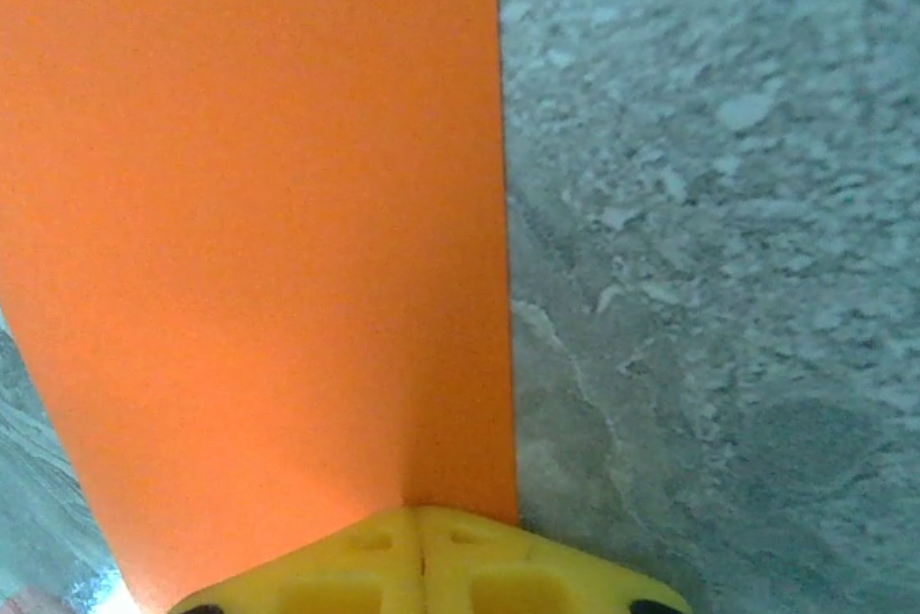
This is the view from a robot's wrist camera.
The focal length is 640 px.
Question: In the wrist camera image, does the gripper need to move up or down to point straight at the paper at column 225, row 195?
Answer: Up

Question: How far do I shift left or right to line up with the paper at column 225, row 195? Answer in centimeters.
Answer: Left by 2.6cm

Question: How far does the hand need to go straight ahead to be even with the paper at column 225, row 195? Answer in centimeters.
Answer: 0.8cm

